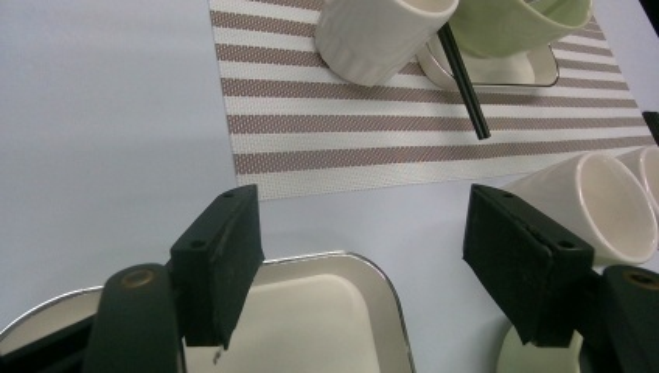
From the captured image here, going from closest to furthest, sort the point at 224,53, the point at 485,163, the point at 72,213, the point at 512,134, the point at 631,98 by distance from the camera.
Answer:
the point at 72,213 → the point at 224,53 → the point at 485,163 → the point at 512,134 → the point at 631,98

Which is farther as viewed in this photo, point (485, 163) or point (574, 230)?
point (485, 163)

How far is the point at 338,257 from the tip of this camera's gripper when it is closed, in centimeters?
5.1

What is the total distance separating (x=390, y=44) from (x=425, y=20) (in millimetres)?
21

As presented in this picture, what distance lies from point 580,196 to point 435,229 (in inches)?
3.01

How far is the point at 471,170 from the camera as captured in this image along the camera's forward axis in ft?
0.789

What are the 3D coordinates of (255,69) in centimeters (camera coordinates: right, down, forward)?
(-4.3, -6.8, 19.5)

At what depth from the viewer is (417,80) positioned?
0.809ft

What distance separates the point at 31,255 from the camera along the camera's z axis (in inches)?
5.11

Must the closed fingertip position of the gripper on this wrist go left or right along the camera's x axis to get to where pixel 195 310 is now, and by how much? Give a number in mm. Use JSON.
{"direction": "left", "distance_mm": 37}

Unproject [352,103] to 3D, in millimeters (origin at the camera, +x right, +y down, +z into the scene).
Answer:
(14, -53, 215)

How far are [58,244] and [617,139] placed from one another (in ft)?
1.504

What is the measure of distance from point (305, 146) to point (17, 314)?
14.1 centimetres

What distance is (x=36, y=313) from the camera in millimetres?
109

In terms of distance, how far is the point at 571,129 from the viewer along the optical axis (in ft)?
1.020

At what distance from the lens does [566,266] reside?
0.068m

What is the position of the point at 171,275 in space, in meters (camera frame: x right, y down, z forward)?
(-0.032, 0.018, 0.068)

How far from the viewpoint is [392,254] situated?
0.193 m

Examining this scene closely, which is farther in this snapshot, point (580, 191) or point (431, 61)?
point (431, 61)

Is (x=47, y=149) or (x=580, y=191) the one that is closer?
(x=47, y=149)

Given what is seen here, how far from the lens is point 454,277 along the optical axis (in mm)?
205

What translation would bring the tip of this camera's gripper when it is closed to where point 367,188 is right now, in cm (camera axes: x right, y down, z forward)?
(1.3, -0.6, 8.7)

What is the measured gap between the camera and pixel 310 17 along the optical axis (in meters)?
0.223

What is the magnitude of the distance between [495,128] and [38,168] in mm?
285

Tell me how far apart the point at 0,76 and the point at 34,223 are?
6.7 cm

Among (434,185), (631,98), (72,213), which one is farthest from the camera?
(631,98)

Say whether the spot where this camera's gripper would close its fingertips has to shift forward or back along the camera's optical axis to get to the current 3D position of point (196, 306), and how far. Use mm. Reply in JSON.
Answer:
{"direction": "back", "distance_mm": 44}
